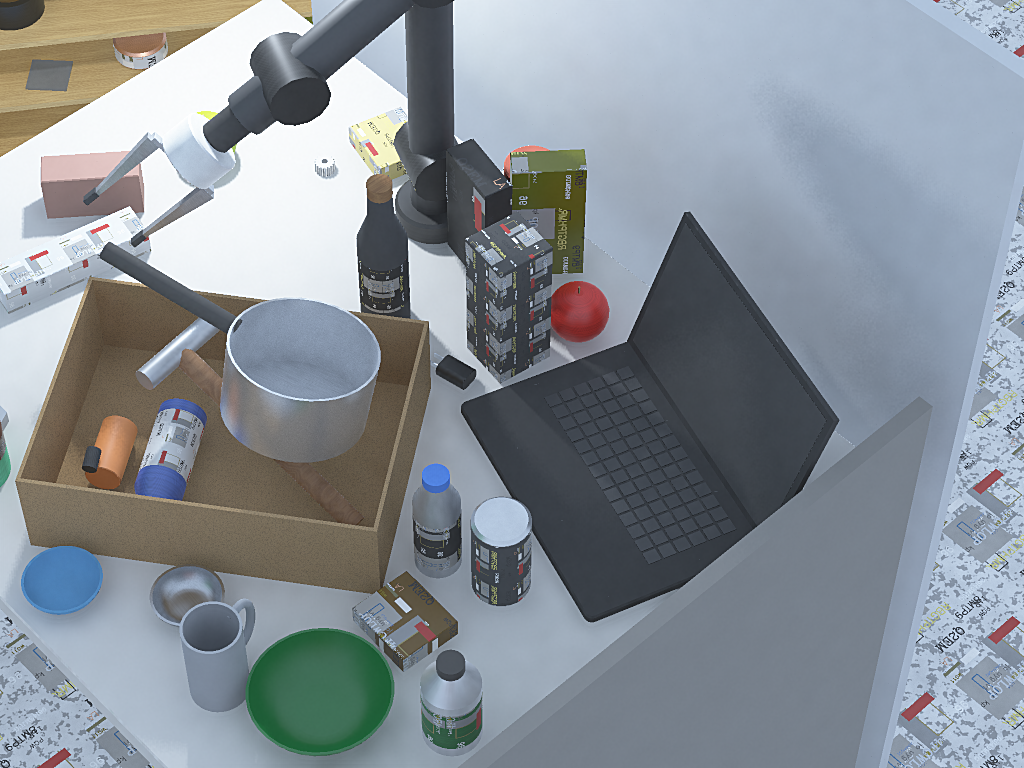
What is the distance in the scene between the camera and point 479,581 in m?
2.761

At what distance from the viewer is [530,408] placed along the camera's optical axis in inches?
116.03

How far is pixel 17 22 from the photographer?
3.896 meters

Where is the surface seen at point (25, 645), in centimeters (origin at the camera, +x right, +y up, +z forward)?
(-70.8, -38.0, 367.7)

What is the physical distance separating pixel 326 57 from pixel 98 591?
25.35 inches

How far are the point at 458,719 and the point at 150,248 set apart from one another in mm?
815

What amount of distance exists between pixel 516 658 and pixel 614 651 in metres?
0.191

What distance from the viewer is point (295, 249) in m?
3.119

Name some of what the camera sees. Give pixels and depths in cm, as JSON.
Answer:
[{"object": "charger", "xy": [454, 371], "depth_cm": 297.2}, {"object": "laptop", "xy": [658, 437], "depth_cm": 292.1}]

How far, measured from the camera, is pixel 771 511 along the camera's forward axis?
9.204 ft

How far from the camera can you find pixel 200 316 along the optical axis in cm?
278.9

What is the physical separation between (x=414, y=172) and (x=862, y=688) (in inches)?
34.23

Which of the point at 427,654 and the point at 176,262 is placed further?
the point at 176,262

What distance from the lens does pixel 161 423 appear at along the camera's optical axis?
9.433 feet

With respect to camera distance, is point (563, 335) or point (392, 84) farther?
point (392, 84)

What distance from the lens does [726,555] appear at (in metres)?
2.659

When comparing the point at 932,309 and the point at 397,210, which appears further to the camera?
the point at 397,210

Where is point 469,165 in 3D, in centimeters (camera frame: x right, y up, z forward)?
(-5.0, 25.7, 297.8)
